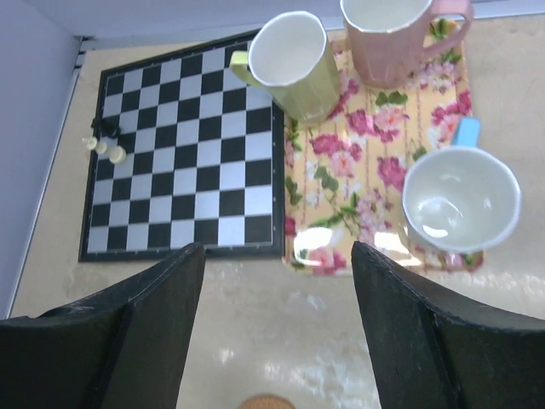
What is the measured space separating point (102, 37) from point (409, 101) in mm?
574

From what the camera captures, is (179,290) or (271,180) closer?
(179,290)

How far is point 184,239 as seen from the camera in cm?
43.4

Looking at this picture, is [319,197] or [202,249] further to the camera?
[319,197]

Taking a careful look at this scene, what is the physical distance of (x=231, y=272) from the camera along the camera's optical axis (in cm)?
42.6

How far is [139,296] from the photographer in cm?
8.6

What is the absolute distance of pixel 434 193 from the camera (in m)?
0.35

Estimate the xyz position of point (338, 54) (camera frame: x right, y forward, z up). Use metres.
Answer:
(0.077, 0.435, 0.202)

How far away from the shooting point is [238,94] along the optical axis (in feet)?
1.48

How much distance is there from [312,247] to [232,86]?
24.5 cm

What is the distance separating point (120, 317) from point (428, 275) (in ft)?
1.12

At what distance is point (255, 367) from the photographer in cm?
39.2

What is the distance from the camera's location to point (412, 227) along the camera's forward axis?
0.26 m

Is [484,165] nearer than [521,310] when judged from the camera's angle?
Yes

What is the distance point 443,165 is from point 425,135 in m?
0.12

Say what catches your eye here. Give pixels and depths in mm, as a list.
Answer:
- floral tray [341, 196]: 396 mm
- light blue cup [461, 200]: 316 mm

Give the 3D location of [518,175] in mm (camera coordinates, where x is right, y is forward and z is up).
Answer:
(248, 344, 35)

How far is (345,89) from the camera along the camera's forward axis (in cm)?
42.2
